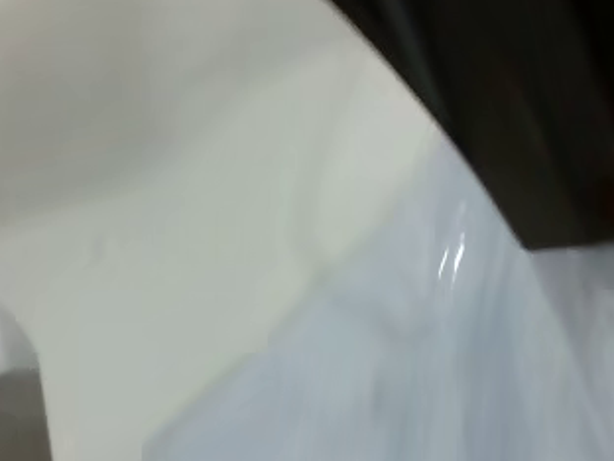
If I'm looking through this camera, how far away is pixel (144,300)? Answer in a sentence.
Pixel (144,300) is at a depth of 17.7 inches.

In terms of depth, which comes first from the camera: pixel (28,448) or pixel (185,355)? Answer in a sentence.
Between pixel (28,448) and pixel (185,355), the one closer to the camera is pixel (185,355).

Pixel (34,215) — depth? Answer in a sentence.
Looking through the camera, pixel (34,215) is about 19.7 inches away.

